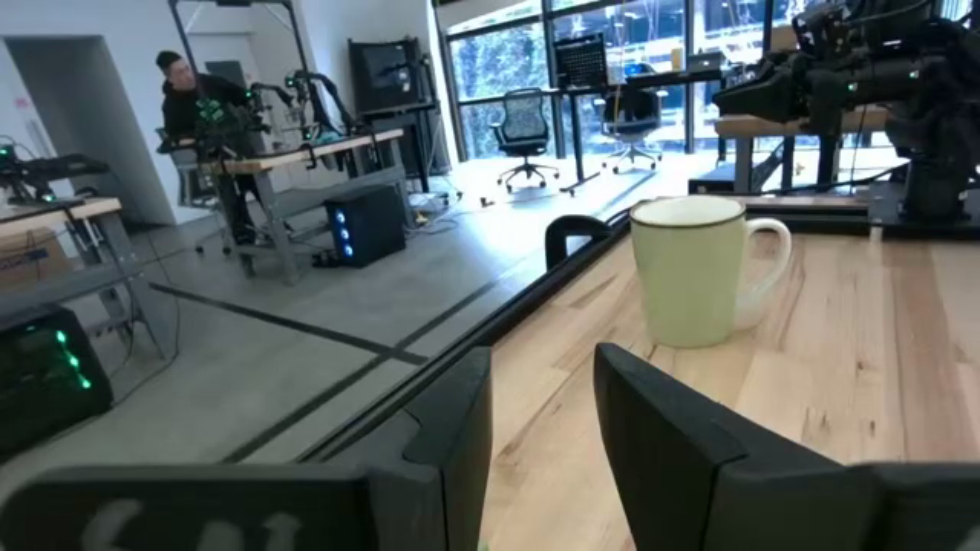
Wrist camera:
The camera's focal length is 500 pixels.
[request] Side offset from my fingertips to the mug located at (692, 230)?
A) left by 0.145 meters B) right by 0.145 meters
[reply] B
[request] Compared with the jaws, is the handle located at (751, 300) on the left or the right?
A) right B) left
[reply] A
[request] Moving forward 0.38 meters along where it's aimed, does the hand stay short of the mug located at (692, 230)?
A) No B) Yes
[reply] A
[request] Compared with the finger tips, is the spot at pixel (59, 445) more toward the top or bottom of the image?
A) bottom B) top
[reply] A
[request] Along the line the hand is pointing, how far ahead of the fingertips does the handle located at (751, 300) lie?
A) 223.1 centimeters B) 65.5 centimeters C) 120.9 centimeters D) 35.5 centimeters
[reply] D
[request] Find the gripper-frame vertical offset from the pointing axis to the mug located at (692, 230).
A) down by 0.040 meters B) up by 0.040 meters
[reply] A
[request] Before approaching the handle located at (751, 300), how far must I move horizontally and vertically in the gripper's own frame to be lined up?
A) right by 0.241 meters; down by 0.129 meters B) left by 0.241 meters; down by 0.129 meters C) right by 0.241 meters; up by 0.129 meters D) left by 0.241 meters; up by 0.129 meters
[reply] A
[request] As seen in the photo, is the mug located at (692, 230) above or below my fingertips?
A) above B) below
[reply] A
